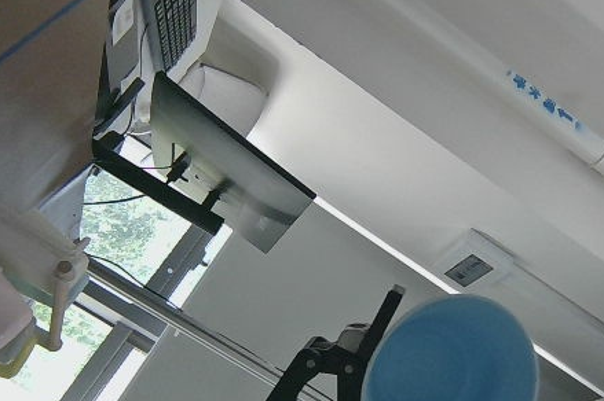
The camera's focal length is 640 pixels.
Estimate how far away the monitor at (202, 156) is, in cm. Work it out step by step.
Real span ~ 31.2 cm
Edge pixels: (150, 115), (289, 225)
Span in the image = sqrt((289 - 150)**2 + (225 - 115)**2) = 177 px
Depth = focal length * real span / span in the image = 640 * 31.2 / 177 = 112.8 cm
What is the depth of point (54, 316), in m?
0.71
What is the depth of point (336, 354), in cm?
35.4
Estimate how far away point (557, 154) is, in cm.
263.3
